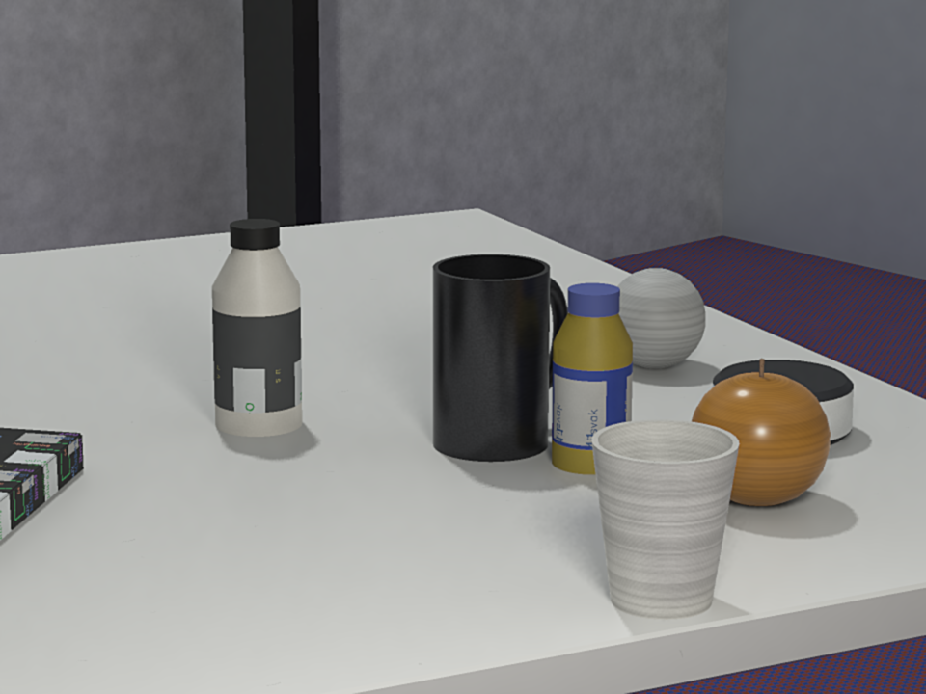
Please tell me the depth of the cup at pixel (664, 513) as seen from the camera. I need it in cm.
116
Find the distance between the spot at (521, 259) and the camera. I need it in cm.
145
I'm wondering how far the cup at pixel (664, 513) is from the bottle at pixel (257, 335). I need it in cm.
38
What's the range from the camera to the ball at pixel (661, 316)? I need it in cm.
158
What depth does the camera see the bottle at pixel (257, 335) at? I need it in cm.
145
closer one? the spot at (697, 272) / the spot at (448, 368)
spot at (448, 368)
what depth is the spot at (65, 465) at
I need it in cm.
138
